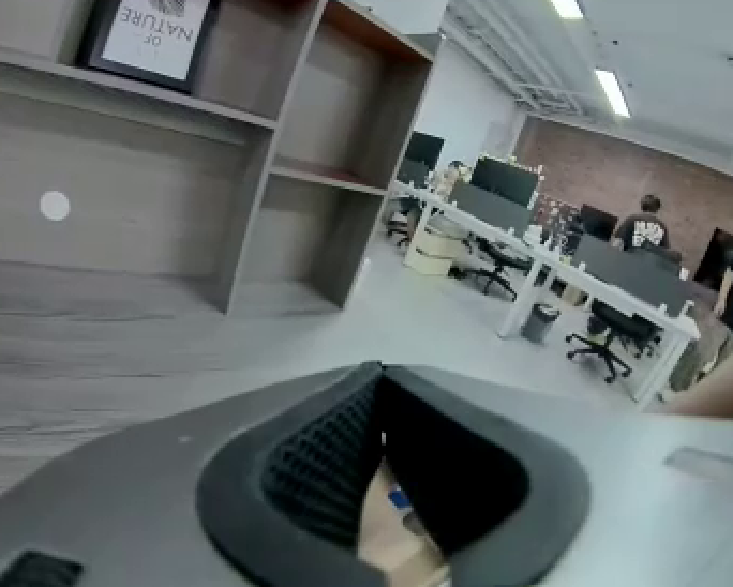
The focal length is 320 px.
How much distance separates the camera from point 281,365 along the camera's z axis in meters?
0.52

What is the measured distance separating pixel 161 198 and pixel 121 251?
0.13m

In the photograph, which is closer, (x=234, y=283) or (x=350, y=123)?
(x=234, y=283)

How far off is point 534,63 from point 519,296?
274.6cm

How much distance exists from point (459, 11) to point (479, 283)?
3.03m

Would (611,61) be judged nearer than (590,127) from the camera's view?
Yes

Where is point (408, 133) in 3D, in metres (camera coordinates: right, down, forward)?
(0.082, -0.302, 0.562)

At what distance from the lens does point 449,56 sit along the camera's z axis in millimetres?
3050

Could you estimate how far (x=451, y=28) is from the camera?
267.2 cm

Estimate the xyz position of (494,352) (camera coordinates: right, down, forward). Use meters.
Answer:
(0.912, 0.451, 2.319)

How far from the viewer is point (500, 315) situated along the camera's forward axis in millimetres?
2946

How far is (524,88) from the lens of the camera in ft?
11.50

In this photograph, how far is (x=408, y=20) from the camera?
0.53 metres

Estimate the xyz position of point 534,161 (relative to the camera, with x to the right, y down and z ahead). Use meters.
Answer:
(2.556, -1.869, 4.229)

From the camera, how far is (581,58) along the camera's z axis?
2.41 m

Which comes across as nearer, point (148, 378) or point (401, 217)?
point (148, 378)

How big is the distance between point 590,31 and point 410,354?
3393 millimetres

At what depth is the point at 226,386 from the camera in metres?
0.44

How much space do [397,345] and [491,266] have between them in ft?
10.98

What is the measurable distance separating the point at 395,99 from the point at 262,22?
0.985 feet

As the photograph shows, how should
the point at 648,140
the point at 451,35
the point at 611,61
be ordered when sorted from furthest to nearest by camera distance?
the point at 648,140 → the point at 451,35 → the point at 611,61

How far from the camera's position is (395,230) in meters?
3.79

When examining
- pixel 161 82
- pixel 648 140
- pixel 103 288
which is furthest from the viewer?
pixel 648 140
